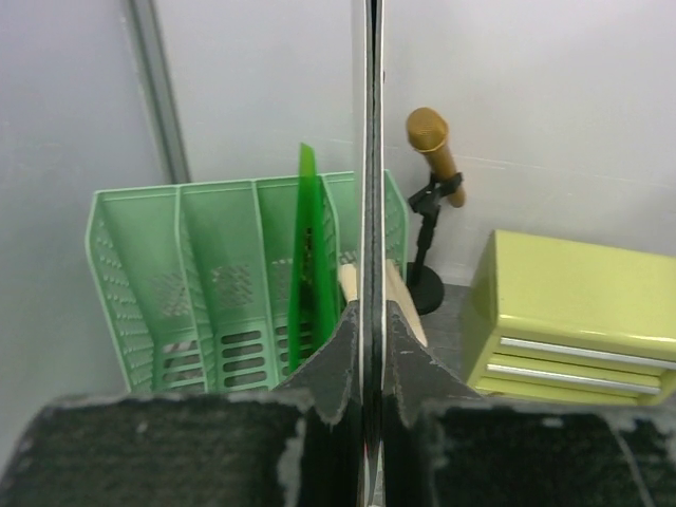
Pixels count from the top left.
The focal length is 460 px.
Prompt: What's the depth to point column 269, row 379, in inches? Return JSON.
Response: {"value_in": 25.4}

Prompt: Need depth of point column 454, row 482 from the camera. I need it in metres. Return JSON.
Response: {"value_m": 0.029}

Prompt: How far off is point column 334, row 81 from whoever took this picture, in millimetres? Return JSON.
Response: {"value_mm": 616}

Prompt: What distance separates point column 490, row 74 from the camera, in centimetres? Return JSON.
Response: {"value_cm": 57.7}

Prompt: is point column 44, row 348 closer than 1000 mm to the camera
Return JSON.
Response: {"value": true}

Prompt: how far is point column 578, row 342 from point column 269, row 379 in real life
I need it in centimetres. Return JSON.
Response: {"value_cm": 40.9}

